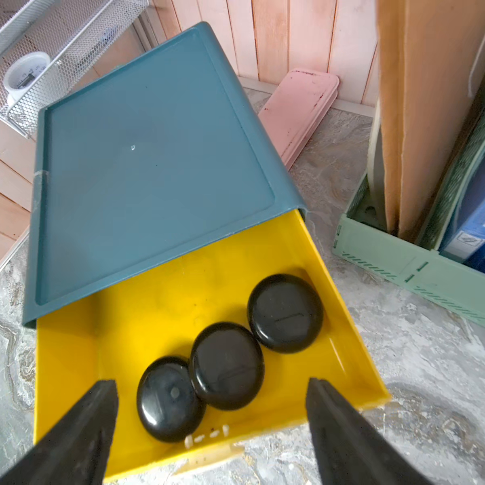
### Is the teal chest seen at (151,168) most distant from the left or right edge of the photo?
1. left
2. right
2. right

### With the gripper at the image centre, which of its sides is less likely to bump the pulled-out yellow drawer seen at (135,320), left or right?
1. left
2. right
2. right

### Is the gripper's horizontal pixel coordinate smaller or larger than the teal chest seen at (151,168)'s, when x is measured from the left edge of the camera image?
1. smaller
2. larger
2. larger

